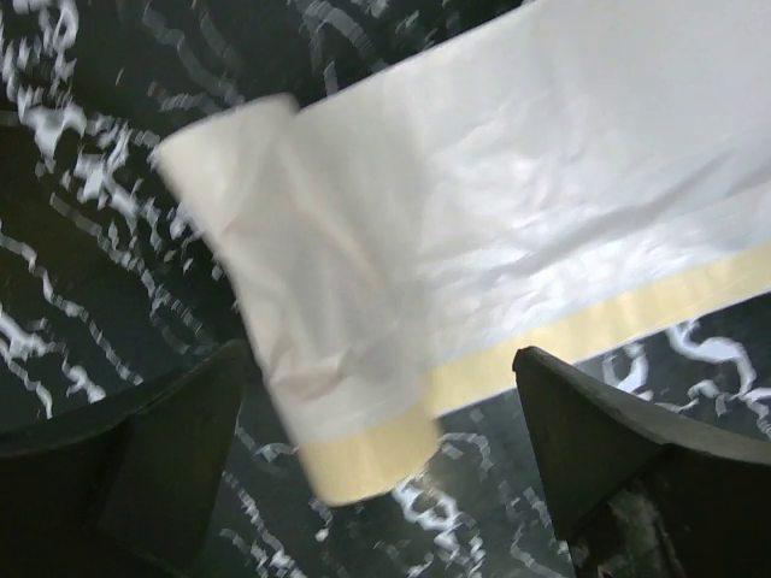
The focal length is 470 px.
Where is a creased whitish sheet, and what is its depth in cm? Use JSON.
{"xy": [566, 157], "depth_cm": 22.7}
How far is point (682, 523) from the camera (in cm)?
6.5
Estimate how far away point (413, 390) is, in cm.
22.2
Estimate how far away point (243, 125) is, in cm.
18.4
